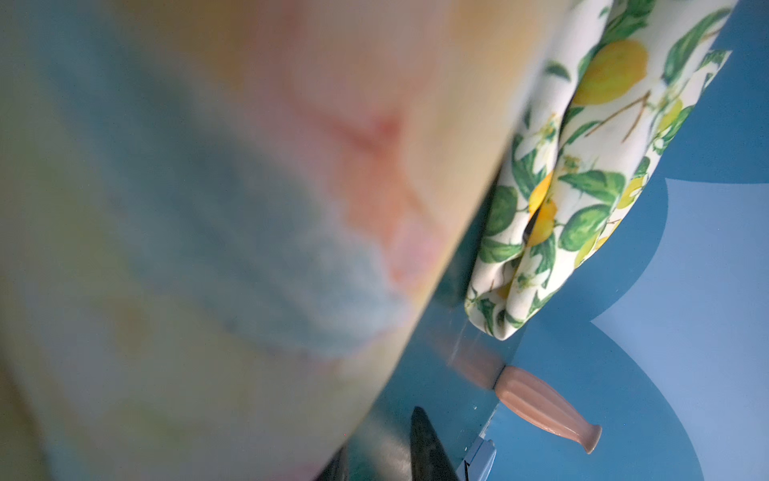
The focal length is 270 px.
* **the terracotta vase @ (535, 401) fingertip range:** 387 millimeters
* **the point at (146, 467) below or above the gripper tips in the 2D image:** below
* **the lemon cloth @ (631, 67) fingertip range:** 142 millimeters
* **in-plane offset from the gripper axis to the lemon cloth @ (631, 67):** right: 87 millimeters, then up: 102 millimeters
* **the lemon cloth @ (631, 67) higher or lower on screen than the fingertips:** higher
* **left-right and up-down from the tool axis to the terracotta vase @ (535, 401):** right: 224 millimeters, then down: 250 millimeters
